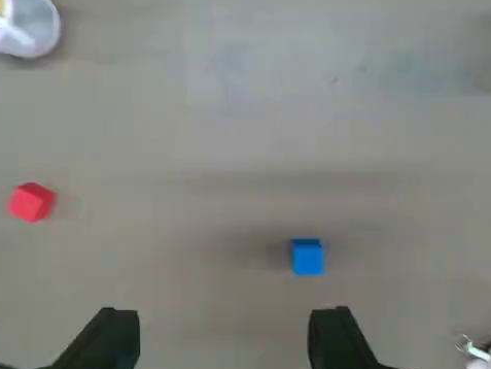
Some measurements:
Pushing the blue block at pixel (305, 249) in a straight line until it touches the red block at pixel (30, 203): which way does the blue block at pixel (305, 249) travel in the camera's view, right or left? -> Left.
Packing a shelf left to right in the order shown in the photo, does the red block at pixel (30, 203) go in before or after the blue block at pixel (305, 249)? -> Before.
